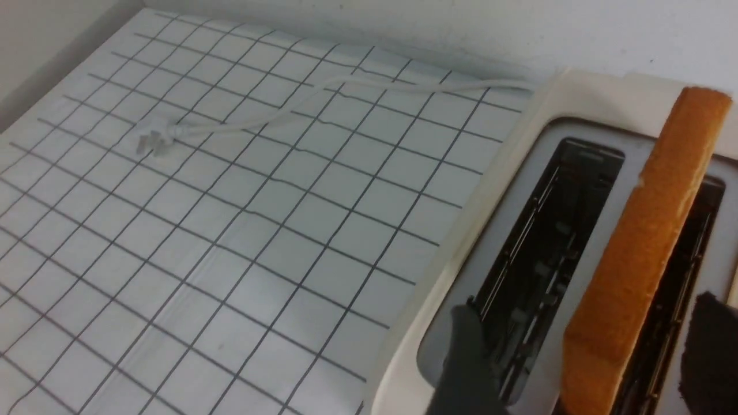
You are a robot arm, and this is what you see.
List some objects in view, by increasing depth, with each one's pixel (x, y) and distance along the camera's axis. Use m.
- white toaster: [492, 310]; 0.229 m
- white power plug: [155, 132]; 0.545 m

